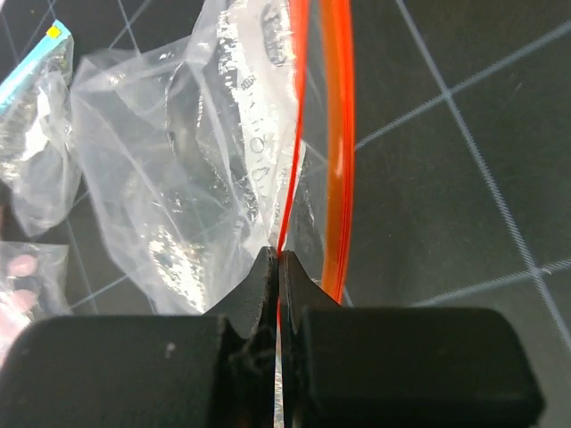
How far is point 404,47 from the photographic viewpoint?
8.19 inches

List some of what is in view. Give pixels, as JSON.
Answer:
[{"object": "zipper", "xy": [338, 134]}]

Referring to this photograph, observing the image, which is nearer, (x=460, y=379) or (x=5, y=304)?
(x=460, y=379)

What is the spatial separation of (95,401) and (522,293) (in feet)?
0.713

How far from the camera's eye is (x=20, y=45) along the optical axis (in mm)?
442

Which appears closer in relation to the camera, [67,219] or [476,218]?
[476,218]

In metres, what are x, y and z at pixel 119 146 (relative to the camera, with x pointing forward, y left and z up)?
(0.330, 0.158, 0.066)

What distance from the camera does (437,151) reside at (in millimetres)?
204

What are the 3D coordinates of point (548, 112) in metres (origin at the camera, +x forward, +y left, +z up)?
(0.176, -0.133, 0.052)

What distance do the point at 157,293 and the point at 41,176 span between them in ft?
0.743

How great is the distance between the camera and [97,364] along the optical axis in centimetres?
3.1

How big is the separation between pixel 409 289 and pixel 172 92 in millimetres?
244

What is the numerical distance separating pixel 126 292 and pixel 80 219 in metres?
0.108

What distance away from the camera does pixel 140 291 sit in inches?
14.18

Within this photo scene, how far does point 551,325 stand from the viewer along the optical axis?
183 millimetres

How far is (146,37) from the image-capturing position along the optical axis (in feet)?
1.056

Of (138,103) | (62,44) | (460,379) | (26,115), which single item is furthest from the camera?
(26,115)

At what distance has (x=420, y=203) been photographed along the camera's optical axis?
0.695ft
